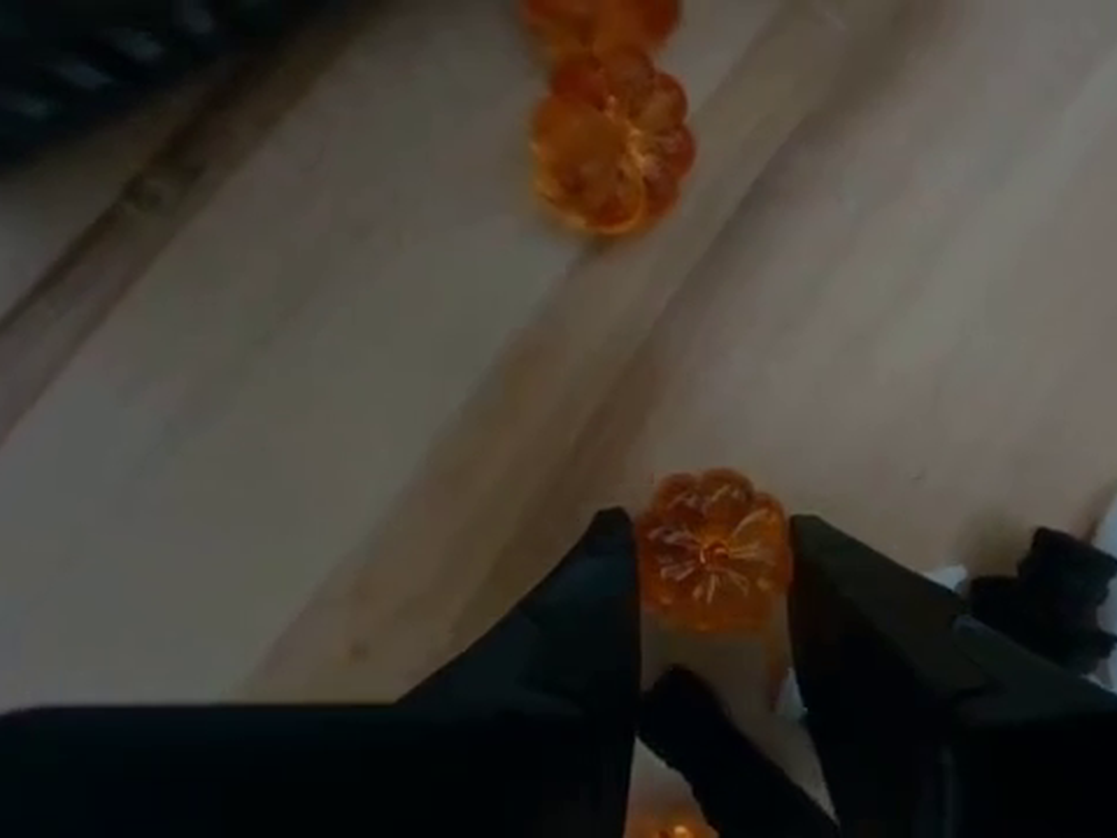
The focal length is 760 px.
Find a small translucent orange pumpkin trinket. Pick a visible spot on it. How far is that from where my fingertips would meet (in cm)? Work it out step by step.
Where the fingertips would meet: at (729, 558), depth ≈ 11.0 cm
Small translucent orange pumpkin trinket: at (713, 524), depth ≈ 10.3 cm
Forward = object depth - fingertip depth = 10.3 - 11.0 = -0.7 cm
Right of the fingertips ≈ -0.3 cm
Down from the fingertips ≈ -0.6 cm
Straight-line distance = √(forward² + right² + down²) = √((-0.7)² + (-0.3)² + (-0.6)²) = 1.0 cm
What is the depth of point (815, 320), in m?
0.116
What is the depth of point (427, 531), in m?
0.106
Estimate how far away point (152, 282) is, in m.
0.100
